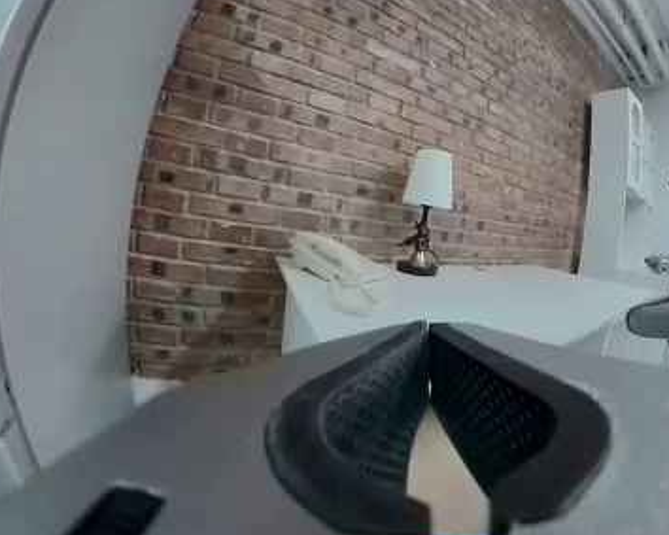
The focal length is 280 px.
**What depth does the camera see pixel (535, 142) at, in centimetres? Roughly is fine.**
It's 107 centimetres away.

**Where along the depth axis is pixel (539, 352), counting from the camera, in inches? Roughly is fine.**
Its depth is about 3 inches.

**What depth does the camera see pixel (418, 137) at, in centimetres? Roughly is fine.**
Its depth is about 87 centimetres.

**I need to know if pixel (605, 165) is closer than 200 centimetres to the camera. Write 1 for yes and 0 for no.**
1

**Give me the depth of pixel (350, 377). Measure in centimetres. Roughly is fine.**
Approximately 8 centimetres.

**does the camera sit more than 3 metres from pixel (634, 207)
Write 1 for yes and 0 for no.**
0

